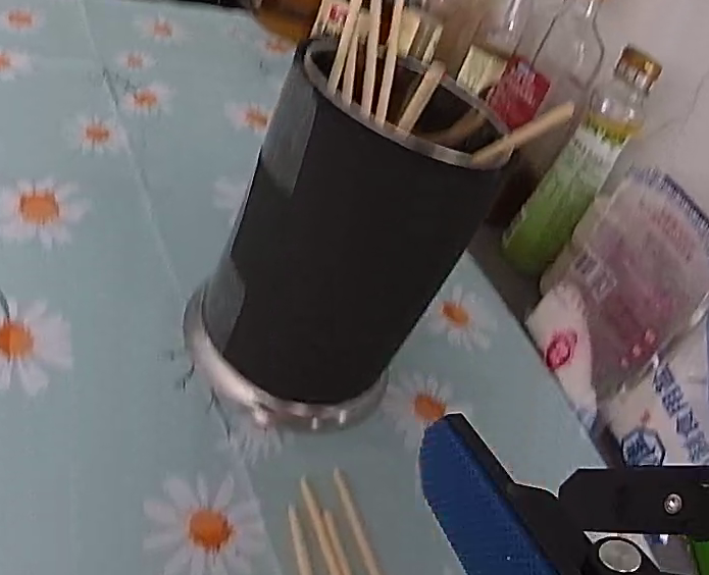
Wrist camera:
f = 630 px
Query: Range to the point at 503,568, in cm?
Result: 8.9
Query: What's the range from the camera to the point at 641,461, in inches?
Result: 15.2
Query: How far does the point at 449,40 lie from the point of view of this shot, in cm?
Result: 55.8
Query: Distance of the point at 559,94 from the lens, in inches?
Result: 19.4
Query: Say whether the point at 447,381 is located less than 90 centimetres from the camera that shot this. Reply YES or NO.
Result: YES
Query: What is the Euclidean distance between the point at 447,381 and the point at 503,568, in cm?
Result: 30.6
